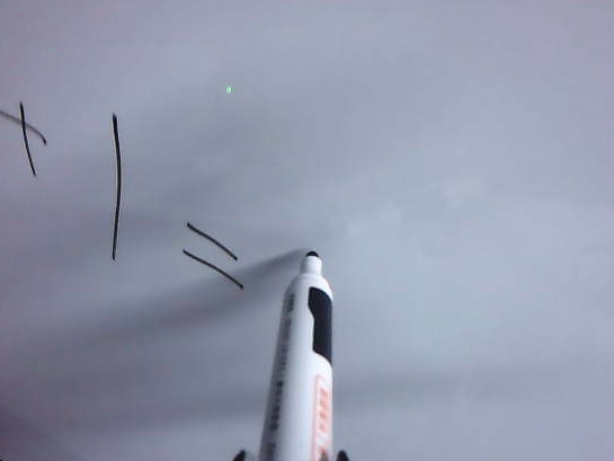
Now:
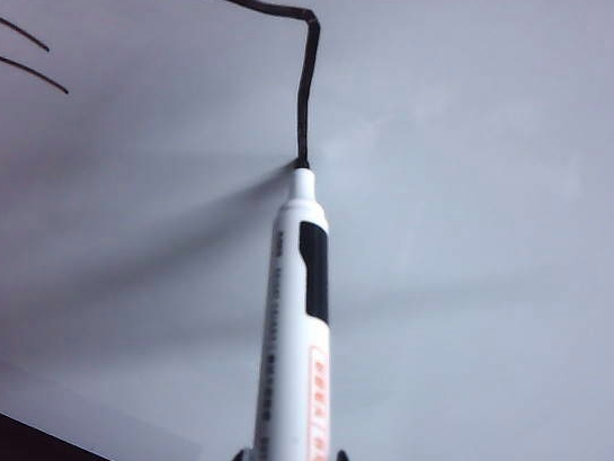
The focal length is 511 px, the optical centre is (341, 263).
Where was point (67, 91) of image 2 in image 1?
[243, 288]
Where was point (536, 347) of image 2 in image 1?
out of view
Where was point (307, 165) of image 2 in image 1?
moved
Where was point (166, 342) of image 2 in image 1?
out of view
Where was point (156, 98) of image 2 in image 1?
hidden
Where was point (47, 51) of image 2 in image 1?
[237, 261]
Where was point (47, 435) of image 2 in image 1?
out of view
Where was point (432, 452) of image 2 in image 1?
out of view
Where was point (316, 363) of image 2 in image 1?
moved
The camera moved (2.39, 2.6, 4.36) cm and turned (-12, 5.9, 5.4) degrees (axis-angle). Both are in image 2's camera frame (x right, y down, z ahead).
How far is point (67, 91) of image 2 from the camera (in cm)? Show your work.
In image 1: (243, 288)
Lens distortion: small
With the camera's turn undone = (243, 288) rotated by (12, -5.9, -5.4) degrees = (184, 192)
Disparity in x = 184 - 67 = 117 px
Pixels from centre = 184 - 341 = -157 px
Depth = (focal length * move right - pixels from centre * move ahead) / disparity = (511 * 2.39 - (-157) * 4.36) / 117 = (1221.29 - (-684.52)) / 117 = 1905.81 / 117 = 16.3 cm
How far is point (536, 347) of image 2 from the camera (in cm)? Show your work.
In image 1: out of view, so can't triangulate
Depth: about 18.0 cm
